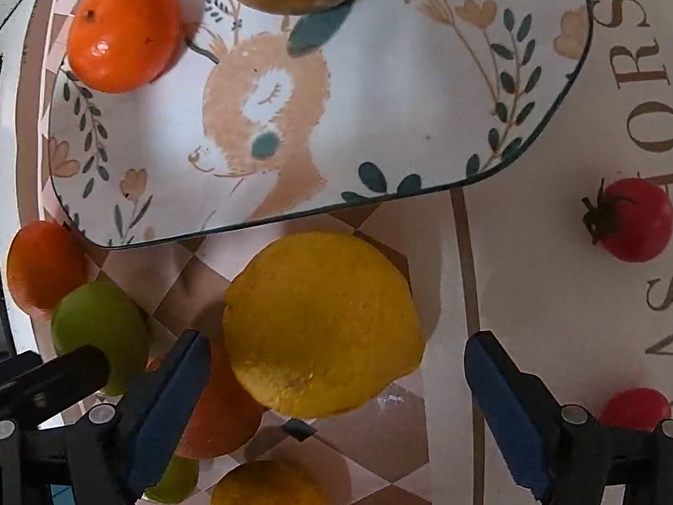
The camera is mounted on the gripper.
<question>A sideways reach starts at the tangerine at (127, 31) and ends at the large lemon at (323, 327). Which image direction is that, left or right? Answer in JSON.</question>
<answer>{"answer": "right"}</answer>
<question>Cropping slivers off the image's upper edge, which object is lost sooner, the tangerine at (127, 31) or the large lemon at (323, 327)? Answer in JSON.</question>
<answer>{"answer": "the tangerine"}</answer>
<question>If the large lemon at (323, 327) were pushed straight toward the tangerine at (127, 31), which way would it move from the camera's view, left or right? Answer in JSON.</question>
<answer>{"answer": "left"}</answer>
